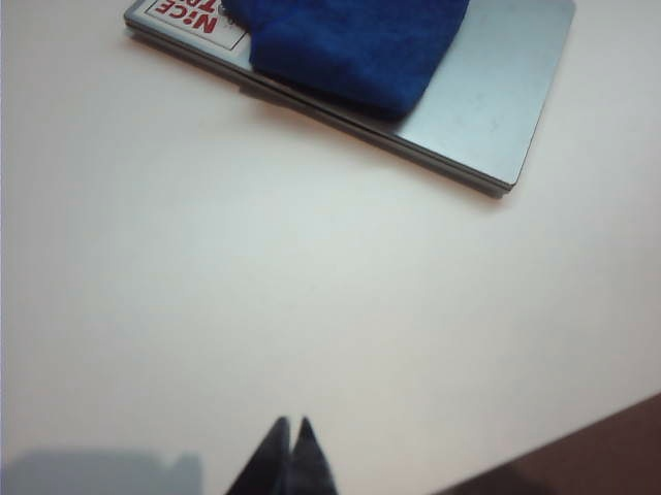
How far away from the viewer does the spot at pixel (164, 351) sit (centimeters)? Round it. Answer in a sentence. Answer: Along the camera's viewing axis, the spot at pixel (164, 351) is 28 centimeters out.
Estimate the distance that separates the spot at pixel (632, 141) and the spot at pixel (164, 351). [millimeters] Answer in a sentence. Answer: A straight line from the spot at pixel (632, 141) to the spot at pixel (164, 351) would be 394 millimeters long.
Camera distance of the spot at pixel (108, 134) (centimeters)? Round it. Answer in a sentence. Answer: From the lens, the spot at pixel (108, 134) is about 34 centimeters away.
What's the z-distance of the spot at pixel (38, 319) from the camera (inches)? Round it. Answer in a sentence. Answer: The camera sees the spot at pixel (38, 319) at a depth of 11 inches.
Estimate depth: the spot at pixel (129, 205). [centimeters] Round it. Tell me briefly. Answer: The spot at pixel (129, 205) sits 31 centimeters from the camera.
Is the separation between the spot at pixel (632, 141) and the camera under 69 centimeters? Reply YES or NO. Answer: YES
